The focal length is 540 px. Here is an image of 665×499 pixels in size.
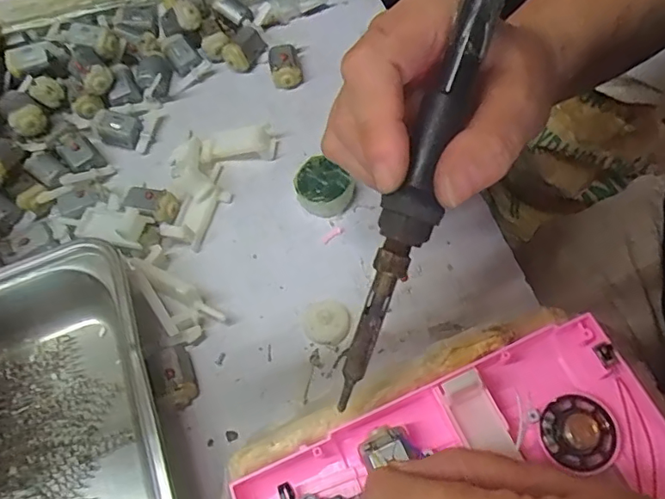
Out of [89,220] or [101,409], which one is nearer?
[101,409]

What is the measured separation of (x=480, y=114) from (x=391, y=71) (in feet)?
0.121

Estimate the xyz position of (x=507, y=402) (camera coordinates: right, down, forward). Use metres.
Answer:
(0.073, 0.064, 0.224)

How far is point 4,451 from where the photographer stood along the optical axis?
0.834 feet

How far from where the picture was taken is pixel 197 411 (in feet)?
0.875

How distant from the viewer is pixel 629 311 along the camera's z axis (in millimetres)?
319

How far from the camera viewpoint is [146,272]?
28.6 cm

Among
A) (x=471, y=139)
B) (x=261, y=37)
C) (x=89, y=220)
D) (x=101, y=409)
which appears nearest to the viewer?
(x=471, y=139)

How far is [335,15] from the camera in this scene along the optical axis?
390 millimetres

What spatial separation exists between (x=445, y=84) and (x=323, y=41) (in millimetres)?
215

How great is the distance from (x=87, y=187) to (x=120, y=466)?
0.515 feet

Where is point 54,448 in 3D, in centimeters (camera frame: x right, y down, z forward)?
(-12.8, 9.2, 25.5)

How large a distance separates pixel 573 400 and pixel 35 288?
0.823 ft

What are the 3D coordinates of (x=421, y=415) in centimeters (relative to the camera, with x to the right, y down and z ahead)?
(3.7, 7.0, 22.5)

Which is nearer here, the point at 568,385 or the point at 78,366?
the point at 568,385

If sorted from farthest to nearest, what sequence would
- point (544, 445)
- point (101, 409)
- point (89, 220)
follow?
point (89, 220)
point (101, 409)
point (544, 445)

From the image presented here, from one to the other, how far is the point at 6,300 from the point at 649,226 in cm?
38.4

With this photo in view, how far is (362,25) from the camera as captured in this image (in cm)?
38.8

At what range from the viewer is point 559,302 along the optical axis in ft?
1.097

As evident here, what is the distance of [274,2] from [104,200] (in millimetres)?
195

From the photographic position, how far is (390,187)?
18.5 centimetres

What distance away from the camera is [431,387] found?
21.7 cm
